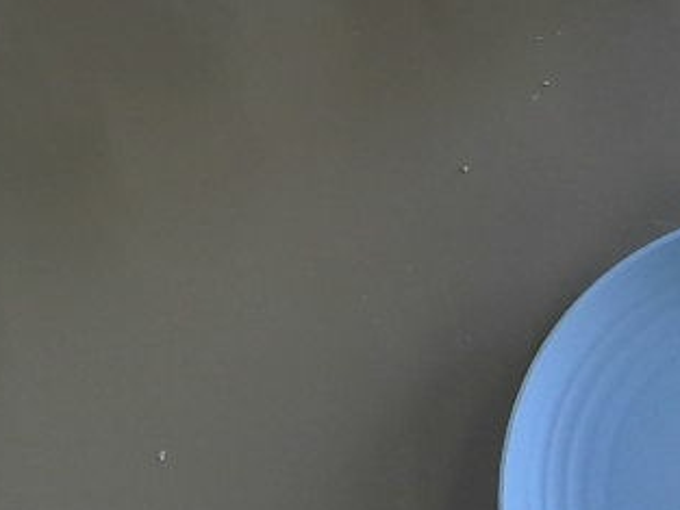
### I want to know how far the spot at pixel x=326, y=29 is from the camera. No need to be exact.
approximately 43 centimeters

### So is the spot at pixel x=646, y=274 further from the camera than 20 centimeters, would you say?
yes

### If I'm looking through this camera, how far away is the spot at pixel x=552, y=228? No need to be exact.
approximately 43 centimeters

### How far from the spot at pixel x=326, y=29 is the spot at pixel x=646, y=274? No need to be exact.
approximately 16 centimeters

